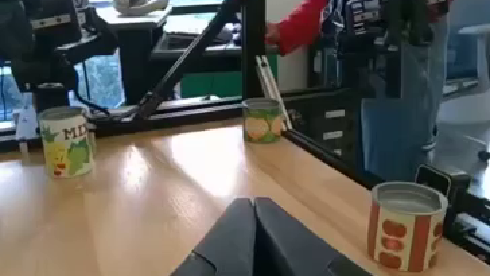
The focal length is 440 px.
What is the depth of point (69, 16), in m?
0.546
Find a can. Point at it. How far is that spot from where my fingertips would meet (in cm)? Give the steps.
Where the fingertips would meet: pixel (248, 216), depth ≈ 11.0 cm
Can: pixel (409, 208), depth ≈ 39.3 cm
Ahead = object depth - fingertip depth = 39.3 - 11.0 = 28.3 cm
Right of the fingertips ≈ 17.2 cm
Down from the fingertips ≈ 4.2 cm
Straight-line distance = sqrt(ahead^2 + right^2 + down^2) = sqrt(28.3^2 + 17.2^2 + 4.2^2) = 33.4 cm
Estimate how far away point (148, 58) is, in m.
1.306
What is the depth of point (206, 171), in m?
0.605
